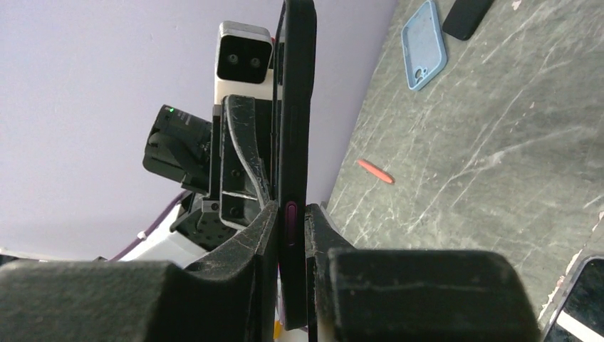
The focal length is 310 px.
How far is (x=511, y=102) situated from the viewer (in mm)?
336

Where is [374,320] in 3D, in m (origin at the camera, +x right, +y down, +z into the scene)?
(0.006, 0.015, 0.030)

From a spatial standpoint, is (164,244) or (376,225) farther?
(376,225)

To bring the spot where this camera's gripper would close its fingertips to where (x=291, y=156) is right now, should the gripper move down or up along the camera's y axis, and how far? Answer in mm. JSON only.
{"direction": "up", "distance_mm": 24}

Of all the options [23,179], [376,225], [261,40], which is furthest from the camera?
[23,179]

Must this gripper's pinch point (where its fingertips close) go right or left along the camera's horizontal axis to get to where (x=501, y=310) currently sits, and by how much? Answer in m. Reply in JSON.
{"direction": "right", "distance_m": 0.025}

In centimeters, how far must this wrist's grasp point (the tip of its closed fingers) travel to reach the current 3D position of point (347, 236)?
50.4

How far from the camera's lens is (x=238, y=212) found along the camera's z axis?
235mm

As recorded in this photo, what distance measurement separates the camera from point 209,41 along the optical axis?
24.06 inches

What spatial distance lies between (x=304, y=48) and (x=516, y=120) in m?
0.305

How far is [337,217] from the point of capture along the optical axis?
2.265 ft

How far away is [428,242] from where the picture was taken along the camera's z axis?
409mm

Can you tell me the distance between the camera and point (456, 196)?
14.96 inches

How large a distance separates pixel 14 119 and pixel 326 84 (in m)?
0.634

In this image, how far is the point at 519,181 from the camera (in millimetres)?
308

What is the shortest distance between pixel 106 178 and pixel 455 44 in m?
0.727

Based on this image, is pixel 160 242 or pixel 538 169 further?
pixel 160 242

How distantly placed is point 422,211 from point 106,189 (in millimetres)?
660

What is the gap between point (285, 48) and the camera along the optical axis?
118 millimetres

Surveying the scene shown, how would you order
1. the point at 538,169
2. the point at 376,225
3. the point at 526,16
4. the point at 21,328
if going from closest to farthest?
the point at 21,328, the point at 538,169, the point at 526,16, the point at 376,225

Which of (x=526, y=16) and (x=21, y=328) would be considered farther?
(x=526, y=16)

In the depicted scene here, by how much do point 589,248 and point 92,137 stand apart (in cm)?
79.3

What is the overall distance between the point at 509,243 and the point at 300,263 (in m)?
0.272

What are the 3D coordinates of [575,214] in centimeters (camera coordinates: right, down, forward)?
(22.4, 3.7, 25.6)

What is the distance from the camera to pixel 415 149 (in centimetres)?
47.9

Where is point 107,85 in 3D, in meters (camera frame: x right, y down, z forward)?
(-0.398, -0.166, 0.609)

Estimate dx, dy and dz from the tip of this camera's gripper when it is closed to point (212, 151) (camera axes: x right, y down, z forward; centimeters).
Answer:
(-7.3, -3.4, 10.7)
